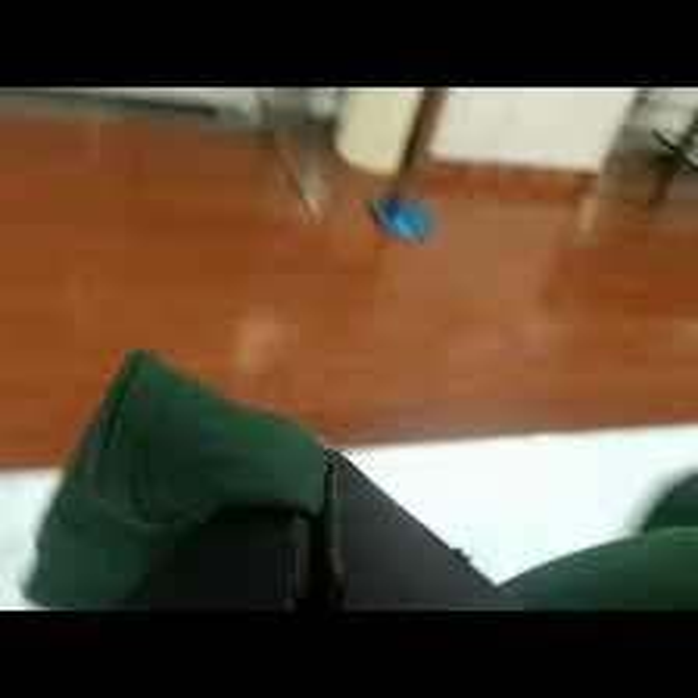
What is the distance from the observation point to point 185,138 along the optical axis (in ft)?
4.448

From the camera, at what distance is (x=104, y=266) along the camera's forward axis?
101.7 cm

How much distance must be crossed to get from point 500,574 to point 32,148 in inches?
38.05

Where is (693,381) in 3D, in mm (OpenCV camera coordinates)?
(569, 32, 1158)

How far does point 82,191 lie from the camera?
3.756 ft

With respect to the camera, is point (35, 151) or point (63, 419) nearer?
point (63, 419)

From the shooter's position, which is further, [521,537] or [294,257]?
[294,257]

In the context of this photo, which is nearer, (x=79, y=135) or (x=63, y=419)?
(x=63, y=419)

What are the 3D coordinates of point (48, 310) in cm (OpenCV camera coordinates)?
(-34.3, -6.3, 92.7)

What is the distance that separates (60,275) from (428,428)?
516mm

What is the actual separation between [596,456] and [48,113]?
3.462ft

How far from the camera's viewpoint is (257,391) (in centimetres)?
90.1

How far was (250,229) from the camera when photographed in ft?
3.870

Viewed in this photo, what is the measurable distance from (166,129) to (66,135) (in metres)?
0.184

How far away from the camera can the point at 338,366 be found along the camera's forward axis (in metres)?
0.977

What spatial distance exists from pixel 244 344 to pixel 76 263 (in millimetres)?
261

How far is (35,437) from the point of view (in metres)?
0.775

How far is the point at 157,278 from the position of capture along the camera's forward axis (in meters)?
1.024

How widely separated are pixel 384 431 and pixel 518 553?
205mm

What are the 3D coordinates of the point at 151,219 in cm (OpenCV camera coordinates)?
(-26.3, -21.4, 112.9)

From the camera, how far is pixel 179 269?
1.052 meters
